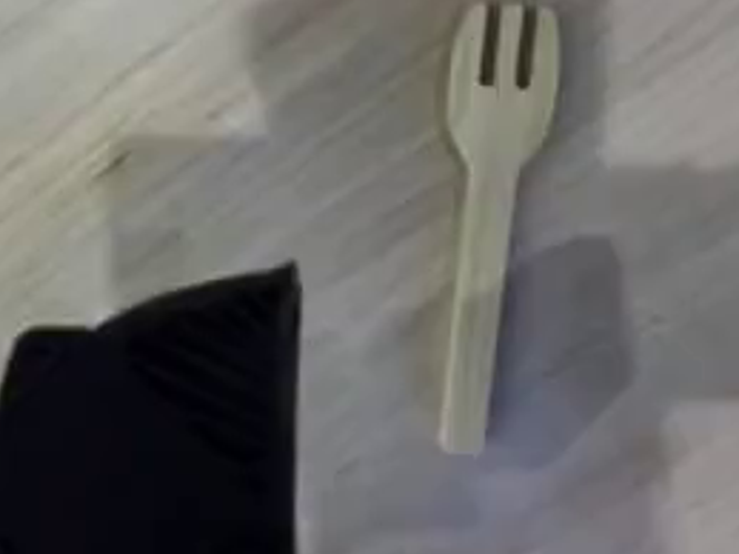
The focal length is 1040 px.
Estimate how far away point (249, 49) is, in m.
0.248
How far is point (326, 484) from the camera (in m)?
0.275
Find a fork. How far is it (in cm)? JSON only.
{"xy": [506, 41], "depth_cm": 24.7}
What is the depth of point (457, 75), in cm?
24.9
